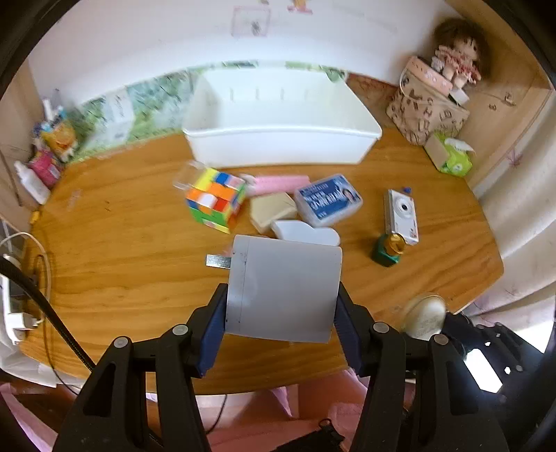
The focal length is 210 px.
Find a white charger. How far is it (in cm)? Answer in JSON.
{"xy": [283, 289], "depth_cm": 10.4}
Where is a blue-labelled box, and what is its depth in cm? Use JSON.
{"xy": [328, 200], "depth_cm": 28.5}
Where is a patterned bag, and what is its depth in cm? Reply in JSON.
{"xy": [424, 115], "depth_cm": 36.9}
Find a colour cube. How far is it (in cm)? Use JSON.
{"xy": [215, 198], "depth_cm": 24.3}
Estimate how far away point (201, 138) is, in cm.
25.5
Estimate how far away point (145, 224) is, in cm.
27.5
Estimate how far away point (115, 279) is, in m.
0.233
